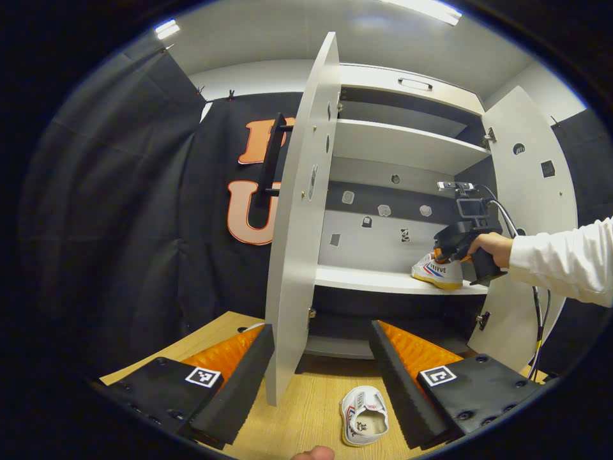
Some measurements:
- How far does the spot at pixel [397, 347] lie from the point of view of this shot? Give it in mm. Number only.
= 96
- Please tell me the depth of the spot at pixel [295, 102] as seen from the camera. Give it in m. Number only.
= 0.886
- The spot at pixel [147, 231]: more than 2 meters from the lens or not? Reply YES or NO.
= NO.
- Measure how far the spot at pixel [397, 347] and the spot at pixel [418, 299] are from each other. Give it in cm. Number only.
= 67.4
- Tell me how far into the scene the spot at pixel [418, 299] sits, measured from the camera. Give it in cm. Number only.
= 63.1
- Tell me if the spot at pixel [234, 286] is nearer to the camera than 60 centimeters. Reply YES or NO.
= NO.
